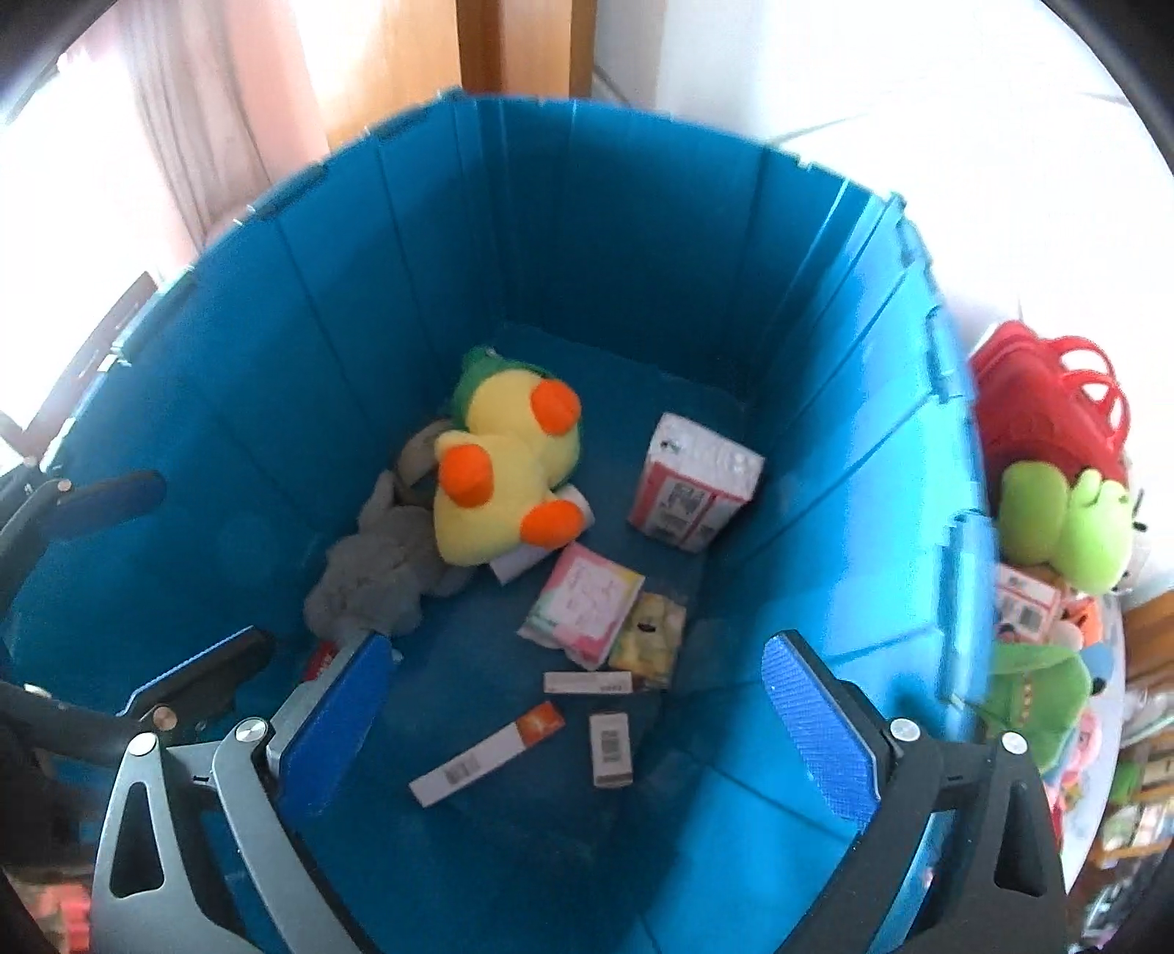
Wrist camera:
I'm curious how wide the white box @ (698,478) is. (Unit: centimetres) approx. 7.6 cm
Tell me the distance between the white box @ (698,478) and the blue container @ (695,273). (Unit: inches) approx. 8.2 in
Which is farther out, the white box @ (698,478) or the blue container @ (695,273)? the blue container
